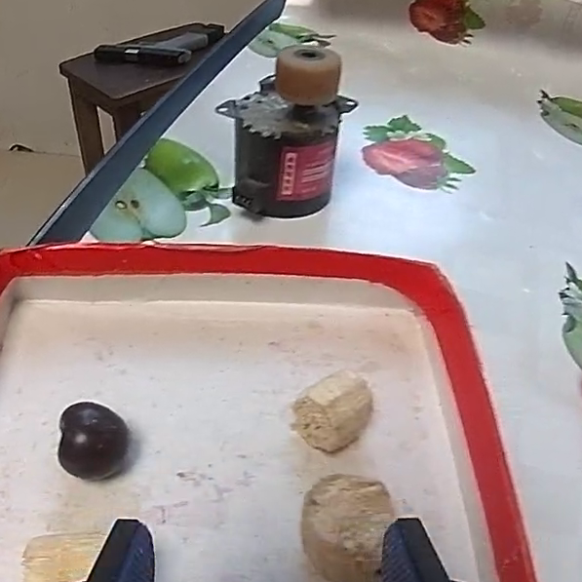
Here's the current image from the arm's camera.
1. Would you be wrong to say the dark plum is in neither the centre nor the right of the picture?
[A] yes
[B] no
[B] no
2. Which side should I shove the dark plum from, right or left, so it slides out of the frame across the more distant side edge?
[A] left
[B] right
[A] left
